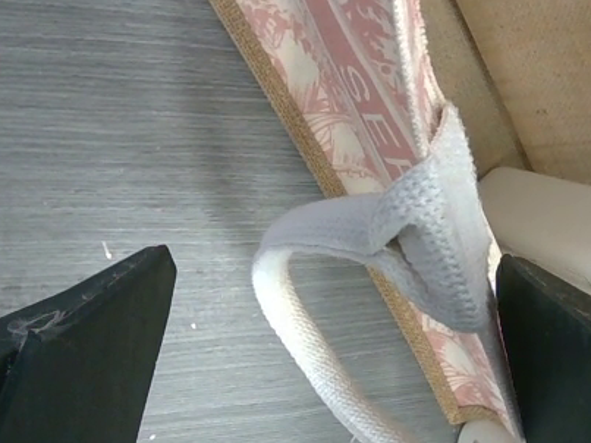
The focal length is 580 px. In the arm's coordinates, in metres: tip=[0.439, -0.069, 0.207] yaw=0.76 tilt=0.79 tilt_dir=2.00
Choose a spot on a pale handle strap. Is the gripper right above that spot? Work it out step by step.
Pale handle strap: pixel (421, 231)
Spot straight below the gripper: (230, 178)
Offset right in the image ≈ 0.004 m
Offset up in the image ≈ 0.017 m (measured parallel to the ground, though from here the point appears below the landing spot)
Image right, in the arm's axes = (cos(yaw), sin(yaw)) = (cos(0.76), sin(0.76)) = (0.725, 0.689)
Image up, in the arm's axes = (-sin(yaw), cos(yaw)) = (-0.689, 0.725)
Move = offset right × image right + offset up × image up = 0.004 × (0.725, 0.689) + 0.017 × (-0.689, 0.725) = (-0.009, 0.015) m
Goal = tip + move = (0.439, -0.069) + (-0.009, 0.015) = (0.430, -0.054) m
Length of the move = √((-0.009)² + 0.015²) = 0.017 m
Lined up (within 0.02 m)? 0.017 < 0.02, so yes
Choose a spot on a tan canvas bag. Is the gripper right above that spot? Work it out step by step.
Tan canvas bag: pixel (584, 6)
Spot straight below the gripper: (230, 178)
Offset right in the image ≈ 0.133 m
Offset up in the image ≈ 0.085 m
Image right, in the arm's axes = (cos(yaw), sin(yaw)) = (cos(0.76), sin(0.76)) = (0.725, 0.689)
Image up, in the arm's axes = (-sin(yaw), cos(yaw)) = (-0.689, 0.725)
Move = offset right × image right + offset up × image up = 0.133 × (0.725, 0.689) + 0.085 × (-0.689, 0.725) = (0.038, 0.153) m
Goal = tip + move = (0.439, -0.069) + (0.038, 0.153) = (0.477, 0.084) m
Length of the move = √(0.038² + 0.153²) = 0.158 m
Lined up (within 0.02 m)? 0.158 ≥ 0.02, so no
